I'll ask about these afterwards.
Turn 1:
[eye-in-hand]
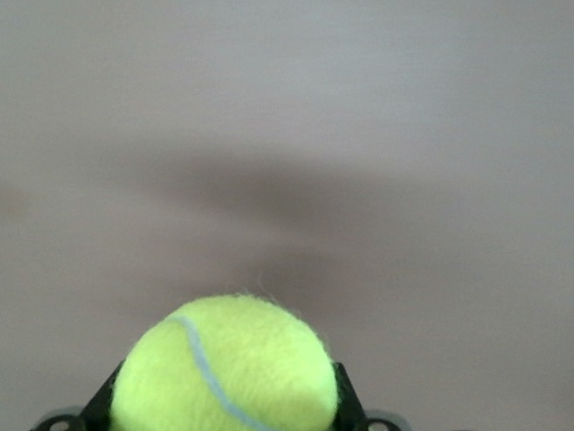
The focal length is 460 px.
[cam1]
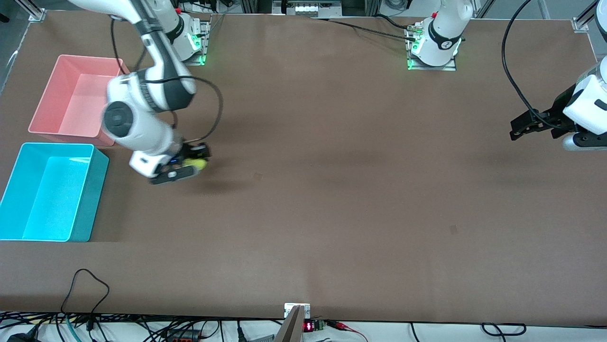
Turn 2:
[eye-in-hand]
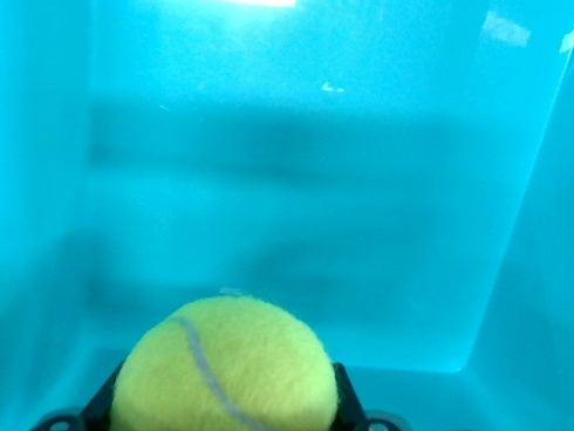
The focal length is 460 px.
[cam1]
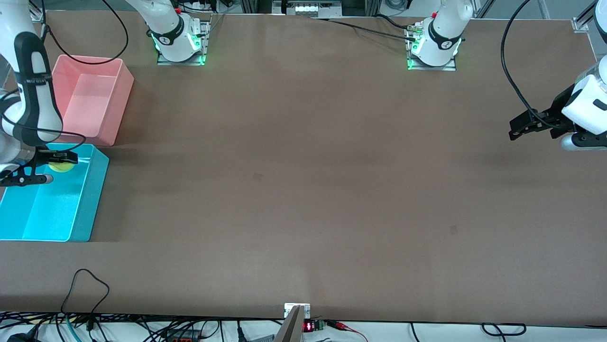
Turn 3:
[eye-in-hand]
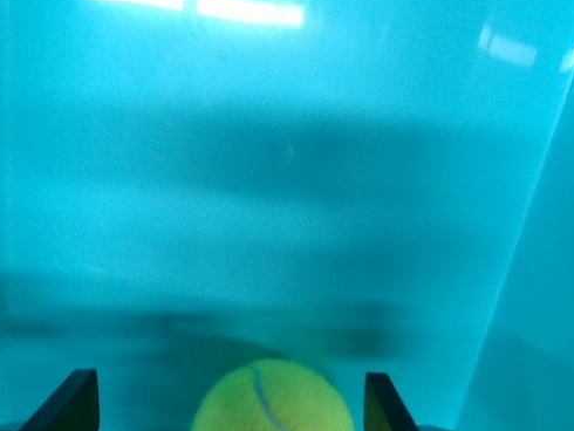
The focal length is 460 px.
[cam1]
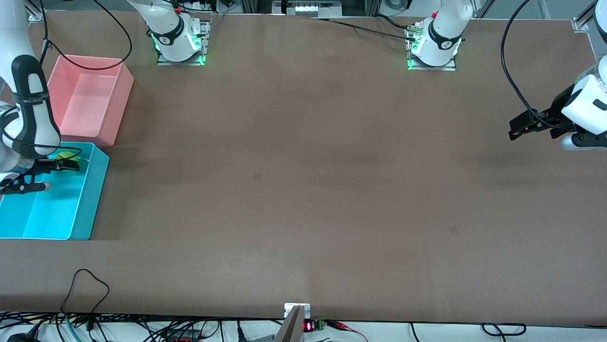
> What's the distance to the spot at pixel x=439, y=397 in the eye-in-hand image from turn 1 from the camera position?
It's about 324 millimetres away.
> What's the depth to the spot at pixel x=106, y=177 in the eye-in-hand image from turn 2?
It's about 213 millimetres away.
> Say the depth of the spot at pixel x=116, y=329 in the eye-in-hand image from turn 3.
Estimated at 201 millimetres.
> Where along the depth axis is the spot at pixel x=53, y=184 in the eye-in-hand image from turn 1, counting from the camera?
302 millimetres, roughly.
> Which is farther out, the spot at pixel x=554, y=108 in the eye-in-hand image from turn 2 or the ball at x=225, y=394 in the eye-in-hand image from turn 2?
I think the spot at pixel x=554, y=108 in the eye-in-hand image from turn 2.
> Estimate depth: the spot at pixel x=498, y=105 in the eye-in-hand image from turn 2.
Somewhere near 230 millimetres.
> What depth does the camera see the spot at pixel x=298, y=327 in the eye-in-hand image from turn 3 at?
211 millimetres.
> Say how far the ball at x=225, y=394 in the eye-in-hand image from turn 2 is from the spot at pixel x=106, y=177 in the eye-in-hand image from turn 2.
I'd say 140 millimetres.
